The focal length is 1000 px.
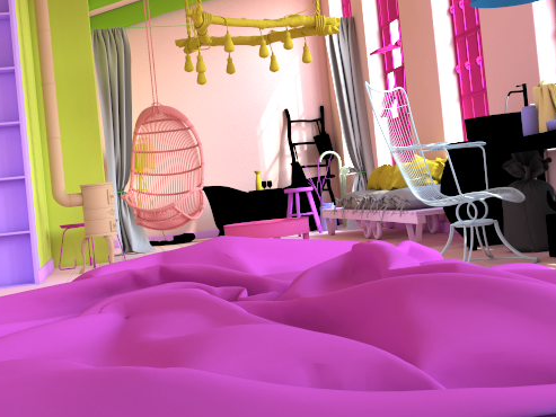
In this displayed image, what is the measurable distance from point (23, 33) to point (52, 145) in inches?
45.8

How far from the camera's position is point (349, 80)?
12.7 meters

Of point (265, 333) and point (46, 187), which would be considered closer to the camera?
point (265, 333)

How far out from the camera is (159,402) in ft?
4.21

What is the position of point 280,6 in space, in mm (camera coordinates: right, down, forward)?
(34, -2960, 14506)

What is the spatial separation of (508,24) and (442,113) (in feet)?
6.32

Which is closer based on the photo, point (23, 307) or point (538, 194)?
point (23, 307)

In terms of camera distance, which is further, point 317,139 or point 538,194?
point 317,139

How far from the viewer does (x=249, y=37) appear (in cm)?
1054

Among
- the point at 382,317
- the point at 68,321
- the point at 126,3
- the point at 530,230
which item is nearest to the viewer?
the point at 382,317

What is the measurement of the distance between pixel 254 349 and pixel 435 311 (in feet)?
1.02

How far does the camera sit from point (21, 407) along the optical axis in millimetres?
1262

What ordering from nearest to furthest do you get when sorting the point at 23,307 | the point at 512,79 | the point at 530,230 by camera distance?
the point at 23,307 → the point at 530,230 → the point at 512,79

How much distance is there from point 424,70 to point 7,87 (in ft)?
13.7

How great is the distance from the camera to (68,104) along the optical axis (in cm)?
1083

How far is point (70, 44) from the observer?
35.5 ft

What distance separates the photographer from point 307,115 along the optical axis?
1458 cm

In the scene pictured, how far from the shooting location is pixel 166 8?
14055 millimetres

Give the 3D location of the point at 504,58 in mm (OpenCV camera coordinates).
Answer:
(1880, -1248, 8187)

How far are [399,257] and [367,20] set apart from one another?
1084cm

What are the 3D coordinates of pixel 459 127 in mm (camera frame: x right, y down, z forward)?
(1814, -806, 9905)

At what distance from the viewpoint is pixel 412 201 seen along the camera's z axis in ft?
28.6

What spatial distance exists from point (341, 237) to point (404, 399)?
387 inches
